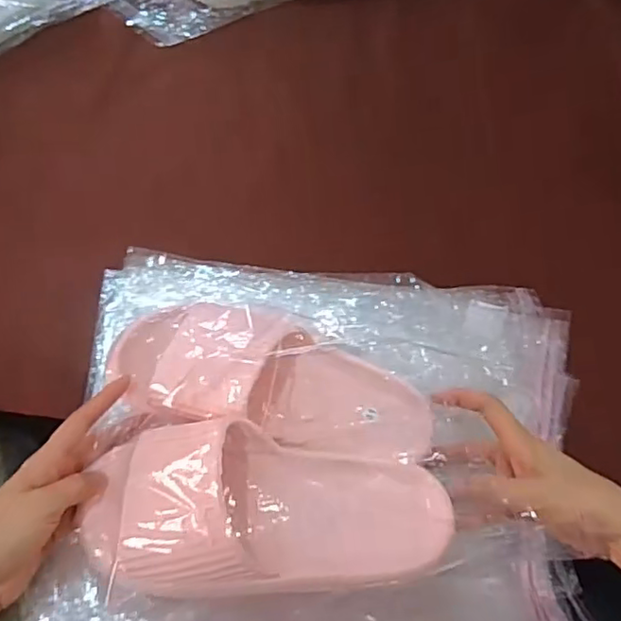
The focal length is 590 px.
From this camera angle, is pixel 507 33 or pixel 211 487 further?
pixel 507 33

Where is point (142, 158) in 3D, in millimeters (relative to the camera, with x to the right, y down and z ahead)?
(-168, -154, 577)

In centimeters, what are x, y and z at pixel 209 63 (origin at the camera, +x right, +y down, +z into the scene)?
(-10.9, -26.7, 61.5)

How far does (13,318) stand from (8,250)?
65 millimetres

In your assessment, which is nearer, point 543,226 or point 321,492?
point 321,492

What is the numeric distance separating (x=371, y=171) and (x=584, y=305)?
0.809 ft

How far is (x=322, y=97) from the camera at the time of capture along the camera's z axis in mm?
614

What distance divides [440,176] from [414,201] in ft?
0.121

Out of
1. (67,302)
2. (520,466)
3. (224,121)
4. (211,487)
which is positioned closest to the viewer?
(211,487)

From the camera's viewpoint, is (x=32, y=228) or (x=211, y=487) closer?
(x=211, y=487)

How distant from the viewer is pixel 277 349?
456 millimetres

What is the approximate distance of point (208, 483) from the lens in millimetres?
382

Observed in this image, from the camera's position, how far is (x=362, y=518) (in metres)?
0.406

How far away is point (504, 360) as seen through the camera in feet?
1.734

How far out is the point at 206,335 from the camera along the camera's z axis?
0.480 meters

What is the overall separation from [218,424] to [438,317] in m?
0.227

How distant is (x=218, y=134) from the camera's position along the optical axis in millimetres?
600

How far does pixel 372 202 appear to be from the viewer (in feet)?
2.006

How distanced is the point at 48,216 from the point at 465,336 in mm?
401

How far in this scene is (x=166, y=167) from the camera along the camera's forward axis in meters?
0.585

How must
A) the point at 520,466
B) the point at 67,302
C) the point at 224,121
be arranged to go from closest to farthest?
the point at 520,466
the point at 67,302
the point at 224,121

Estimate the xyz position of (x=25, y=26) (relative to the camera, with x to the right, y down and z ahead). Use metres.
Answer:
(-0.292, -0.292, 0.580)

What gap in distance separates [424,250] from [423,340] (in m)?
0.120
